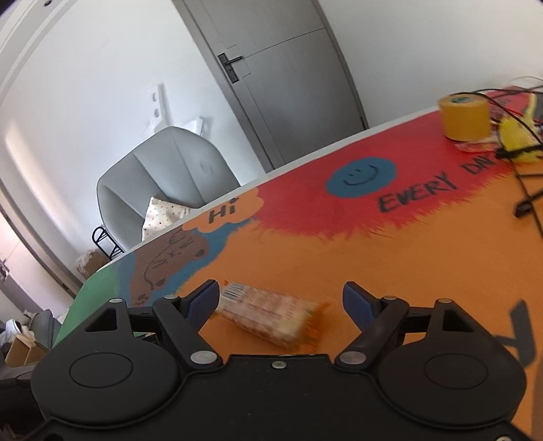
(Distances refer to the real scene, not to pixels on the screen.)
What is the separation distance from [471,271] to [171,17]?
6.473 ft

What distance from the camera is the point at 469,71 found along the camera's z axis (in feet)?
1.66

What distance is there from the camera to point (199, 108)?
1615 millimetres

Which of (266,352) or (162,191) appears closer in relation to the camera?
(266,352)

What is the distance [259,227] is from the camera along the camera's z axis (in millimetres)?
322

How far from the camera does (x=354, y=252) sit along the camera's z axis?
21.9 cm

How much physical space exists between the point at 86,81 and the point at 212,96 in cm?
106.6

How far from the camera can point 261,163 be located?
1882 millimetres

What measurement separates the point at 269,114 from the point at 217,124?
37.7 centimetres

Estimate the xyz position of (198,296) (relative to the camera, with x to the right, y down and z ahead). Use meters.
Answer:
(-0.034, 0.035, 0.111)

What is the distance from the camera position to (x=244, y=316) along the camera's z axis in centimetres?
18.2

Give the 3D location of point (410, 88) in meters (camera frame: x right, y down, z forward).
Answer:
(0.631, -0.610, 0.927)

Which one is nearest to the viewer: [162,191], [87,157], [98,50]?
[162,191]

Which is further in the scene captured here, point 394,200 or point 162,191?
point 162,191

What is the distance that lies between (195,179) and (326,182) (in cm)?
63.9

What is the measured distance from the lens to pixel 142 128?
1.63 metres

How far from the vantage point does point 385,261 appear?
0.640 feet

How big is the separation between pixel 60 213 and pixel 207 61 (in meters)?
2.04

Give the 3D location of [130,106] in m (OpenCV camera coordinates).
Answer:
(-1.043, -0.836, 1.528)

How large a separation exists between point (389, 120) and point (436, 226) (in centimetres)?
141.5

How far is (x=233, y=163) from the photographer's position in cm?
185.9

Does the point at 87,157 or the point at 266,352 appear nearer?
the point at 266,352

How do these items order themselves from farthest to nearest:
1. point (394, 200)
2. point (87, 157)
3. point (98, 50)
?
point (87, 157), point (98, 50), point (394, 200)
